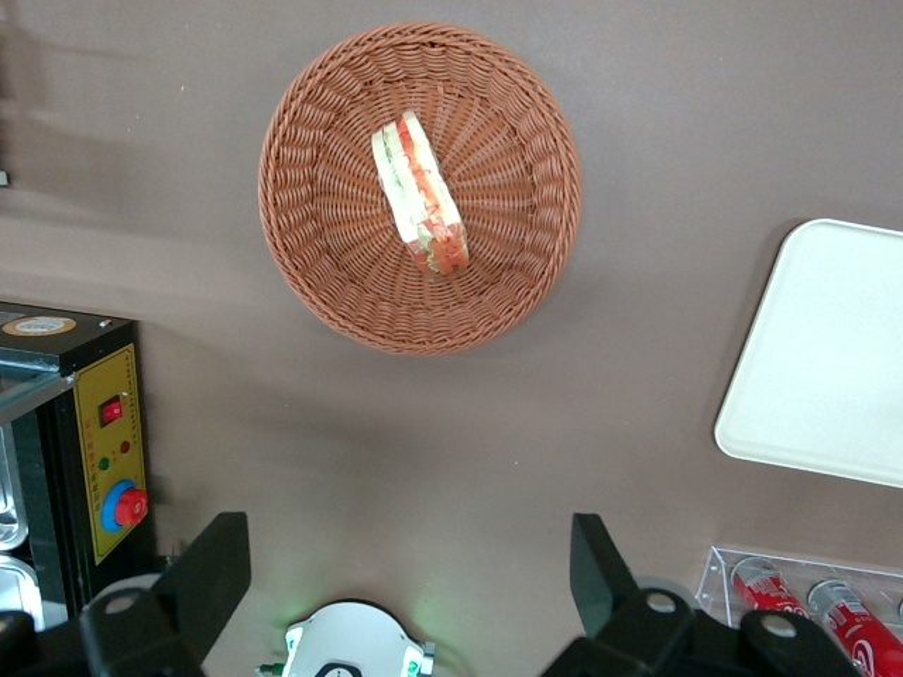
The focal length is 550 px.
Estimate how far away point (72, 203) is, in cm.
57.7
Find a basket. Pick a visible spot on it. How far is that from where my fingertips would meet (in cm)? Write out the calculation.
Where the fingertips would meet: pixel (414, 521), depth ≈ 16.3 cm
Basket: pixel (325, 282), depth ≈ 55.0 cm
Ahead = object depth − fingertip depth = 55.0 − 16.3 = 38.7 cm
Right of the fingertips ≈ -11.9 cm
Down from the fingertips ≈ -11.6 cm
Total distance = √(ahead² + right² + down²) = √(38.7² + (-11.9)² + (-11.6)²) = 42.1 cm
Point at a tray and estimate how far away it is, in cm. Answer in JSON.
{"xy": [833, 353], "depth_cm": 56.7}
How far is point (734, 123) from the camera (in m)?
0.505
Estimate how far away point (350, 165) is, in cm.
53.0
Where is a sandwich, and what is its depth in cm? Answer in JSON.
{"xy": [419, 193], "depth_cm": 44.6}
